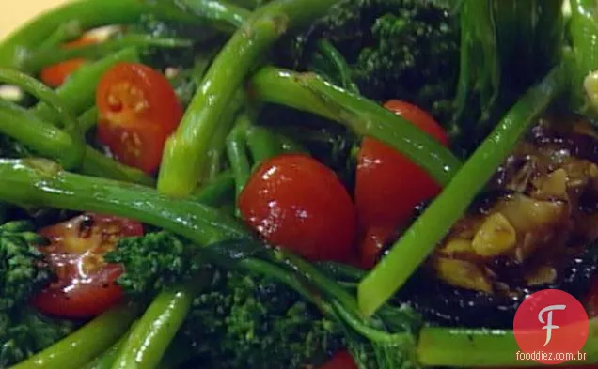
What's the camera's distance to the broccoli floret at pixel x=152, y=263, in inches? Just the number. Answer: 11.5
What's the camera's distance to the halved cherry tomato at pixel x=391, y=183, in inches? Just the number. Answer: 12.0
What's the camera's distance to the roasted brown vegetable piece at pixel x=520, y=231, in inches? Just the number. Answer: 11.3
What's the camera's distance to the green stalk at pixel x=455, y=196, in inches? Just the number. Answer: 11.2
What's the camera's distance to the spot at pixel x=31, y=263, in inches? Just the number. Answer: 11.9
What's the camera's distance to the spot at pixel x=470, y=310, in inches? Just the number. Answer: 11.1
